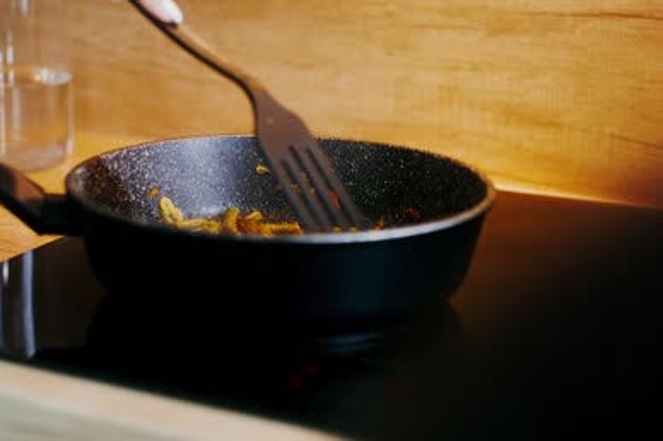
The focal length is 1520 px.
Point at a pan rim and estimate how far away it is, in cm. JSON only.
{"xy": [308, 236], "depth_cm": 84.4}
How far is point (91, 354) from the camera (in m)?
0.887
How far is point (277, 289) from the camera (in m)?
0.857
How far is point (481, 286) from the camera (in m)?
1.027
